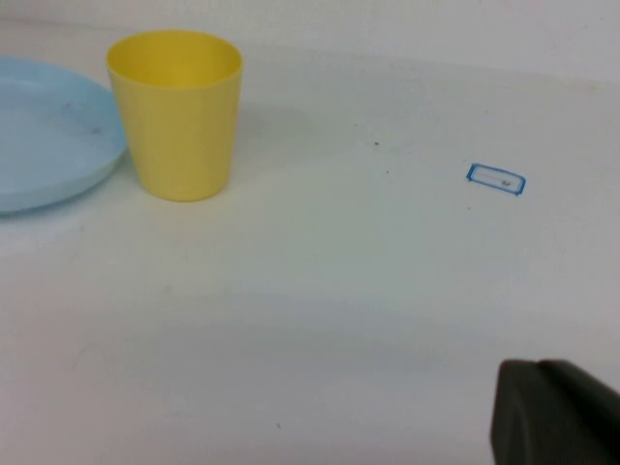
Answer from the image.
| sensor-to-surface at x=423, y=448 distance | 26.5 cm |
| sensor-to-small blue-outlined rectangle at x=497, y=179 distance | 41.8 cm |
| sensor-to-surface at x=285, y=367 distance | 28.9 cm |
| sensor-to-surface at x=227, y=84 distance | 32.7 cm |
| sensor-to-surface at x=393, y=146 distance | 44.0 cm |
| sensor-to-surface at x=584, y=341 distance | 31.7 cm |
